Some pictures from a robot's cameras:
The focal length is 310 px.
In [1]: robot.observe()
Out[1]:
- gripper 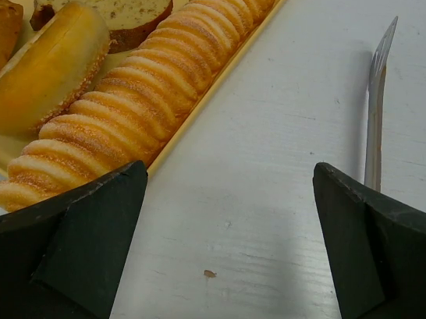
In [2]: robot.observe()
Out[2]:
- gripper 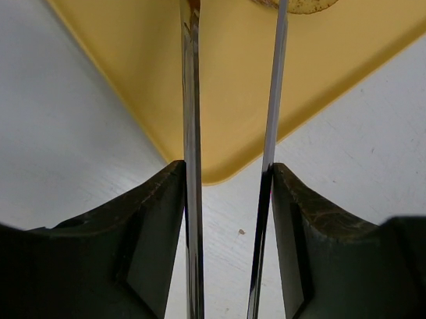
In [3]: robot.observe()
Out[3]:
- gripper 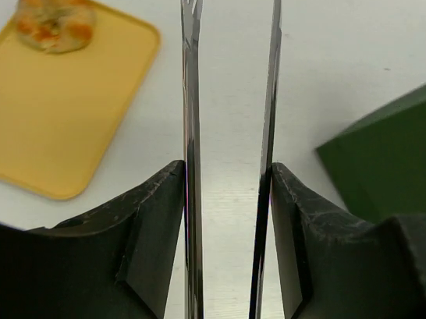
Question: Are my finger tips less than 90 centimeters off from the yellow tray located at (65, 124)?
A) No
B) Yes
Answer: B) Yes

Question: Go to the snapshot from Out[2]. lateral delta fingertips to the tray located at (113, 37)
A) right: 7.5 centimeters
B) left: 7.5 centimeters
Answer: B) left: 7.5 centimeters

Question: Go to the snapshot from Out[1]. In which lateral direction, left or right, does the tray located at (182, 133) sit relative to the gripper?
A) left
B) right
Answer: A) left

